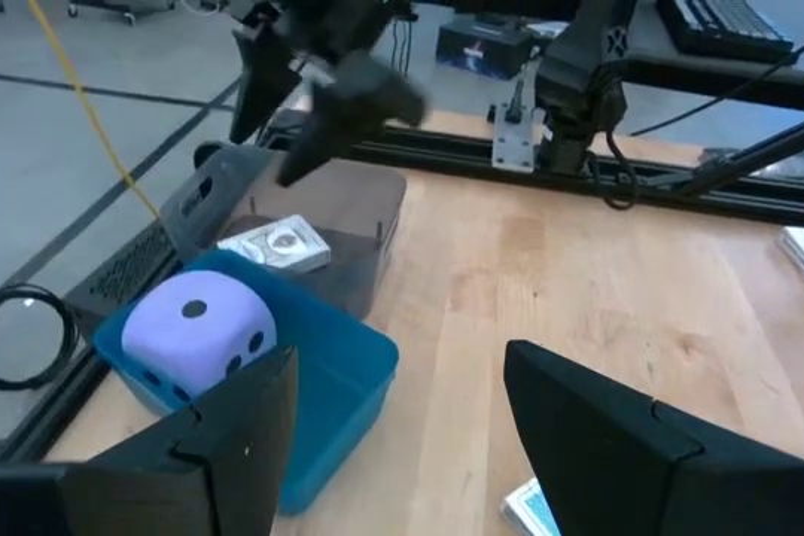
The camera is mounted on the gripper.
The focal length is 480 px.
[request] Tool tip moves 50 centimetres along its heading. Still short of the purple die at (x=197, y=328) afterwards? (yes/no)
[reply] No
[request] What's the lateral misalignment of the purple die at (x=197, y=328) relative to the jaws?
[reply] For the purple die at (x=197, y=328): 11.2 centimetres left.
